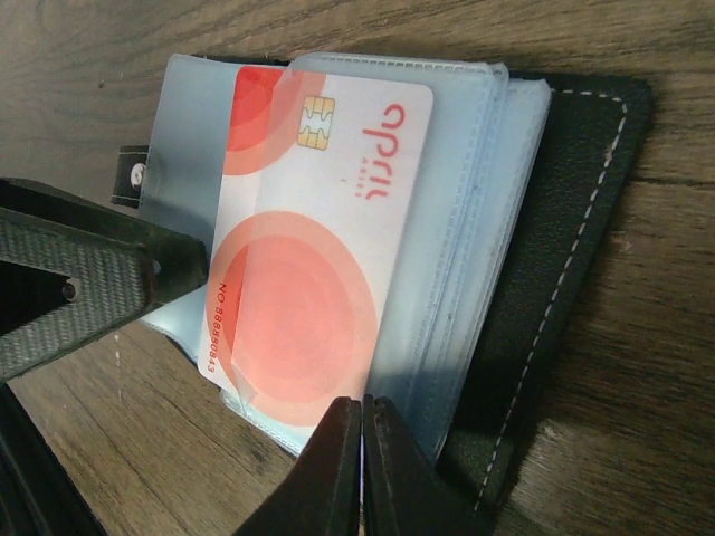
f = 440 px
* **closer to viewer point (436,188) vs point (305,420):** point (436,188)
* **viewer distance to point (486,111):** 8 centimeters
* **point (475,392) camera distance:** 8 centimeters
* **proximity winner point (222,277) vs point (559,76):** point (559,76)
